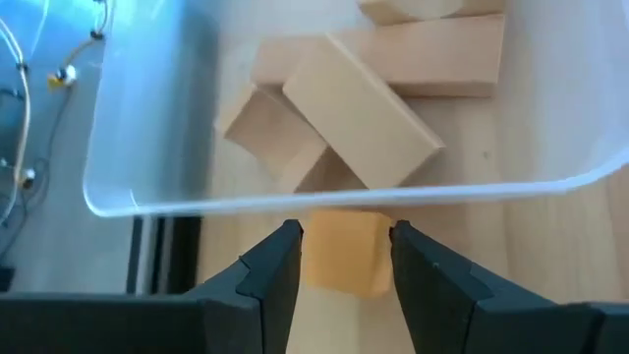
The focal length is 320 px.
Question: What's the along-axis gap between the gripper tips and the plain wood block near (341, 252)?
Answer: About 0.010m

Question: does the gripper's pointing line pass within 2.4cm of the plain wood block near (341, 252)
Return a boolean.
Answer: True

